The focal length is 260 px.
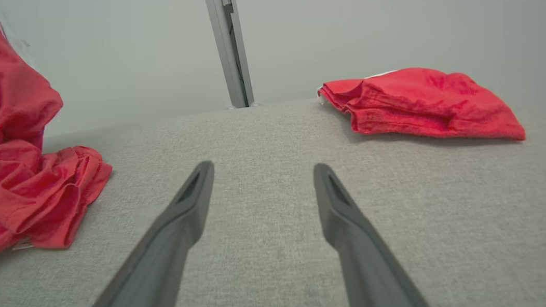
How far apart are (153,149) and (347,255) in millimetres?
293

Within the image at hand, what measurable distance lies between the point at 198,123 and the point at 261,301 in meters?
0.27

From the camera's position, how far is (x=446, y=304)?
0.442ft

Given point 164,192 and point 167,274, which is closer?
point 167,274

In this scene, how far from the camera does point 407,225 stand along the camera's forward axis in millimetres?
177

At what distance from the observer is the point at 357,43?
0.60 m

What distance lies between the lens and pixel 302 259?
16.6cm

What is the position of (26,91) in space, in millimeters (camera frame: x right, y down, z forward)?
(-252, -64, 244)

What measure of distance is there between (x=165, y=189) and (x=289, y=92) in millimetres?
496

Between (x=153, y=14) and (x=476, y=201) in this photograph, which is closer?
(x=476, y=201)

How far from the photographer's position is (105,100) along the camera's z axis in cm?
69.0

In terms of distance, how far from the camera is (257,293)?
5.98 inches

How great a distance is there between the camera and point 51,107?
0.845 ft

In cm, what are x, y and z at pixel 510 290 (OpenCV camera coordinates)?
(13.0, 7.5, 13.3)

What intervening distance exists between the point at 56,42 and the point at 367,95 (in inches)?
29.96

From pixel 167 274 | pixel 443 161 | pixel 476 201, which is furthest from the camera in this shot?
pixel 443 161

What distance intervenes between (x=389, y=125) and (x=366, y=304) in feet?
0.72

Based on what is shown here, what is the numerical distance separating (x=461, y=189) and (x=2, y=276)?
0.37m

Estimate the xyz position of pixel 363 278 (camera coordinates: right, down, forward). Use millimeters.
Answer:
(23, 32, 65)

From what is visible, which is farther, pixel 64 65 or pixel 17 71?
pixel 64 65

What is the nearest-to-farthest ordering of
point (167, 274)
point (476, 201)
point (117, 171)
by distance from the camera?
point (167, 274) < point (476, 201) < point (117, 171)

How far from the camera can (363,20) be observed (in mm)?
571

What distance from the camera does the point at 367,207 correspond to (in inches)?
7.63
